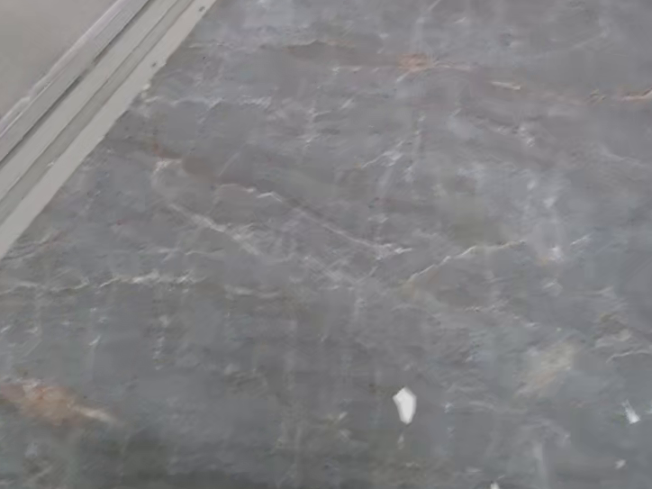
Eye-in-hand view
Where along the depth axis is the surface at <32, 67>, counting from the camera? approximately 11.8 in
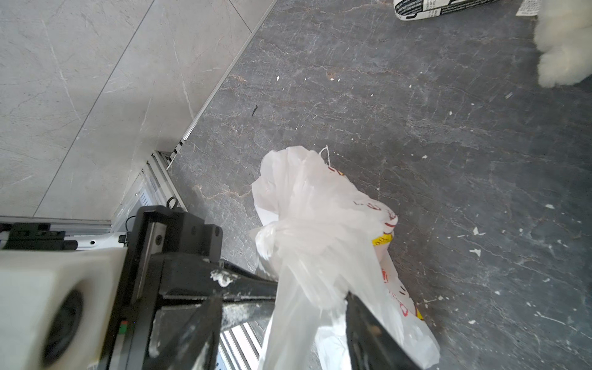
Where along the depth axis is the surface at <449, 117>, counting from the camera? approximately 12.0 in
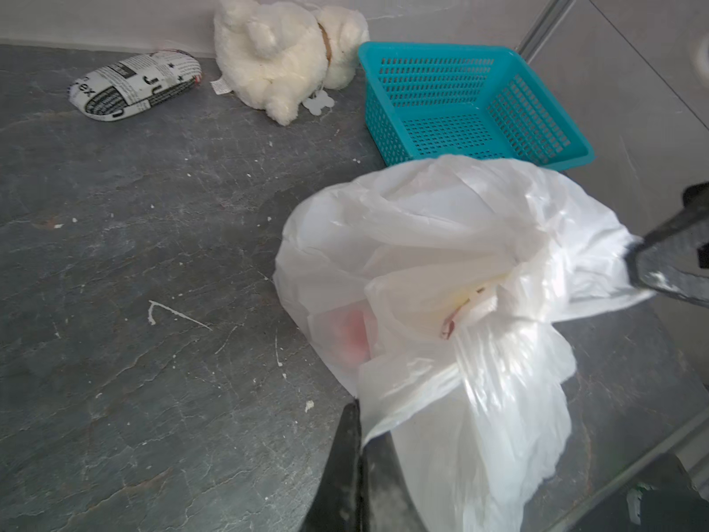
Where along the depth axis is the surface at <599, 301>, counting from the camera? approximately 5.0 in
